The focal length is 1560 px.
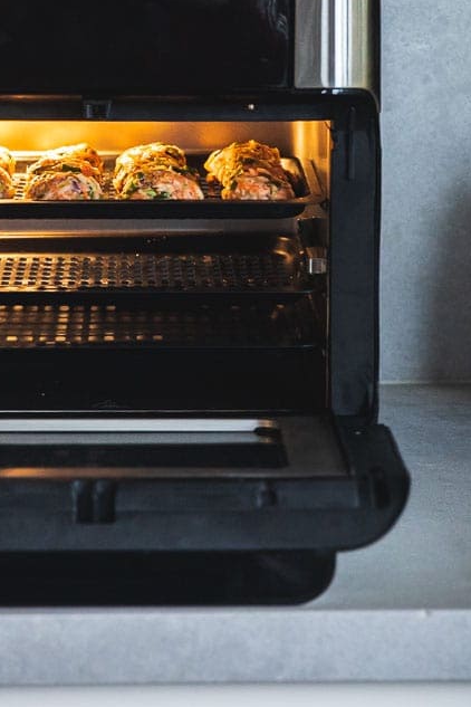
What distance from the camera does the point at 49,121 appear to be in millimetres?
1123

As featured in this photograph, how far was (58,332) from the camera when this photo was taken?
123cm

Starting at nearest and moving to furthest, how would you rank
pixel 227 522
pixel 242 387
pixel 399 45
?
pixel 227 522
pixel 242 387
pixel 399 45

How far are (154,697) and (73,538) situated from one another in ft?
0.39

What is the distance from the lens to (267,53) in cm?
112

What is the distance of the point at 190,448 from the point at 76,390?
141mm

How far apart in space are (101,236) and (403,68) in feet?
1.28

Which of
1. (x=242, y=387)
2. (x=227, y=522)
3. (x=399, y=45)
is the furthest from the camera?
(x=399, y=45)

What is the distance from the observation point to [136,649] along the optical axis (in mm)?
1025

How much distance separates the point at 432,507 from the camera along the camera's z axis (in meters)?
1.22

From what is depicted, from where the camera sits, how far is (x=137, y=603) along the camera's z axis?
1.04 meters

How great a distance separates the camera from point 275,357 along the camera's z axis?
4.09 ft

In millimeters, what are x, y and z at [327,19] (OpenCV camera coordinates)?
(67, -240, 1112)

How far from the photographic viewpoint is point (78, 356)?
1.20 meters

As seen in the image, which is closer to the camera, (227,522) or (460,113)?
(227,522)

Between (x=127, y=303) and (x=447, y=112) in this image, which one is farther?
(x=447, y=112)

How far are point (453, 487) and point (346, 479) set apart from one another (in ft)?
0.83

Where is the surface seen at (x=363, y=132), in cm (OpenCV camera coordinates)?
(9, -16, 112)

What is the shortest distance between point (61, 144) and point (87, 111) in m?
0.32

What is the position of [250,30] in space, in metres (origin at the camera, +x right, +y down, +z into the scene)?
(0.01, -0.23, 1.11)

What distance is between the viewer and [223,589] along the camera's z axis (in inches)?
40.8

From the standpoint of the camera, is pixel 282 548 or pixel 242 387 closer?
pixel 282 548

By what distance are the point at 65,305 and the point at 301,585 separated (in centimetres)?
37
